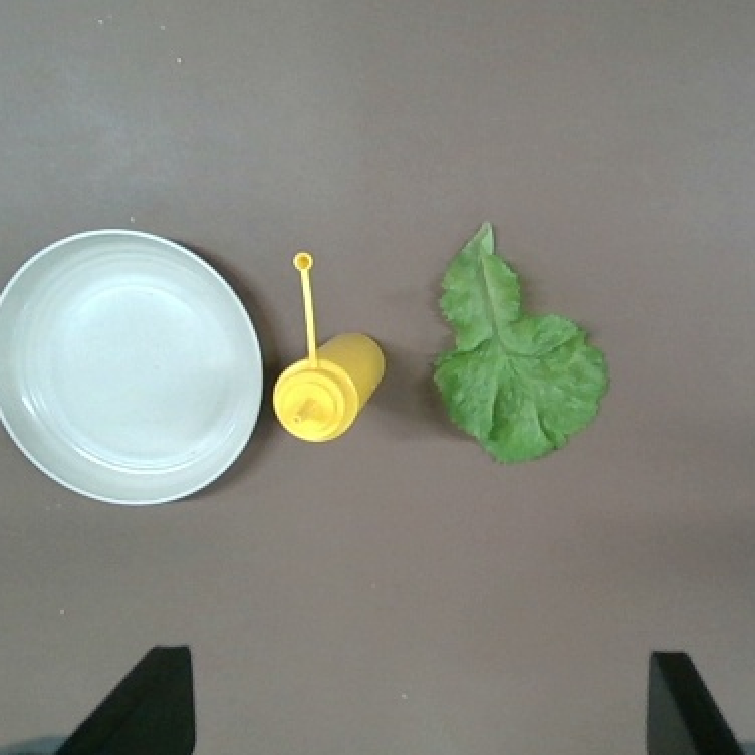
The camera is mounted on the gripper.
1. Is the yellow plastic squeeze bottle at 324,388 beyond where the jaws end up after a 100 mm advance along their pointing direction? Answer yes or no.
Yes
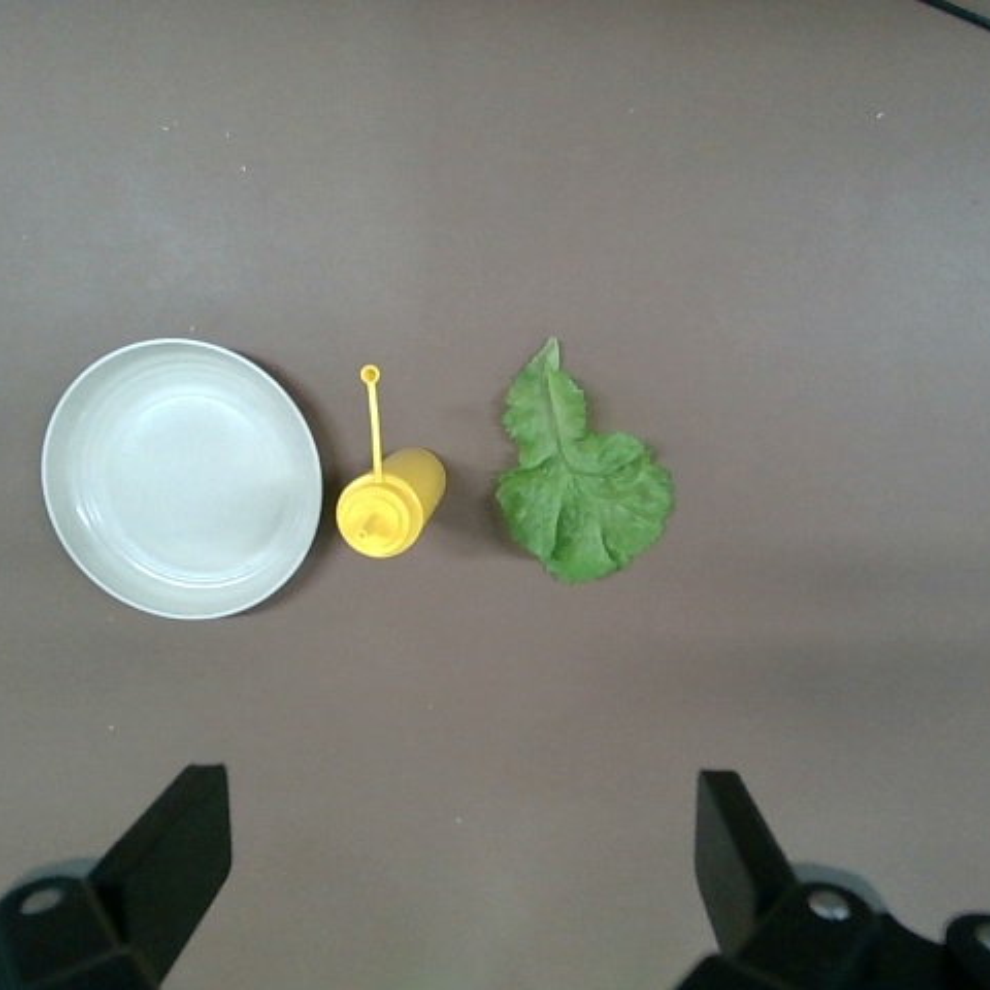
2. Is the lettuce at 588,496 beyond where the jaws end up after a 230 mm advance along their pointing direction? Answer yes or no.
Yes
